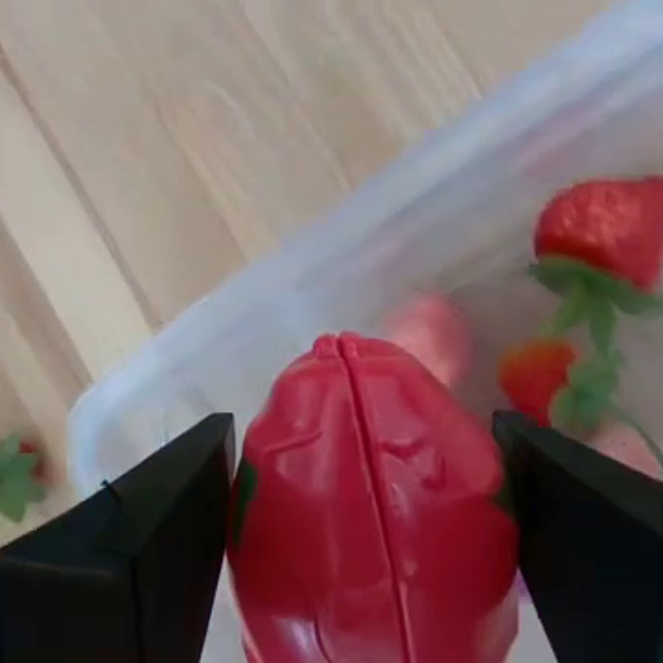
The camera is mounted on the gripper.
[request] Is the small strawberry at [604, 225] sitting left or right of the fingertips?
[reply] Right
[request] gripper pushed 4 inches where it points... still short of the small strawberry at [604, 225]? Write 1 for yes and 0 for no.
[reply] 0
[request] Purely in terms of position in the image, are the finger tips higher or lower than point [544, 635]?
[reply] Higher
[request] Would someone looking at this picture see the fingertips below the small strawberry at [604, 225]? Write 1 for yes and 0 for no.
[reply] 1
